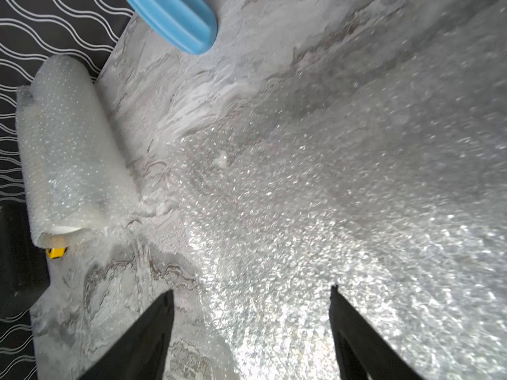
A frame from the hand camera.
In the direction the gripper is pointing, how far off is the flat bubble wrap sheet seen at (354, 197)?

3.8 inches.

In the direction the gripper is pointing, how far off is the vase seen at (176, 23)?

8.2 inches.

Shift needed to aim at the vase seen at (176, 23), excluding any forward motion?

Left by 3.3 inches, up by 5.2 inches.

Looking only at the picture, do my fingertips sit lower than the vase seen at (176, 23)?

Yes.

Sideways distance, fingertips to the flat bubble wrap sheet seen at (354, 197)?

Right by 3.2 inches.

